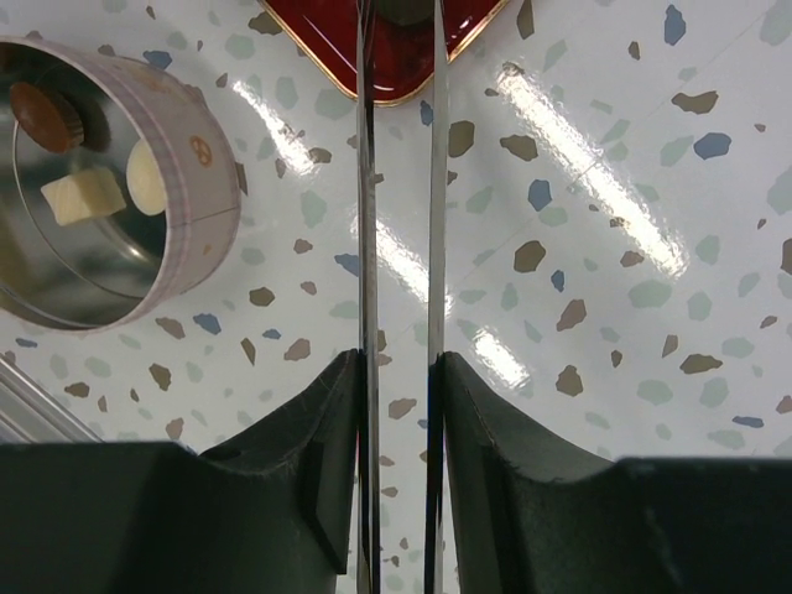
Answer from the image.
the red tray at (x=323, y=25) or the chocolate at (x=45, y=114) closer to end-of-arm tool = The red tray.
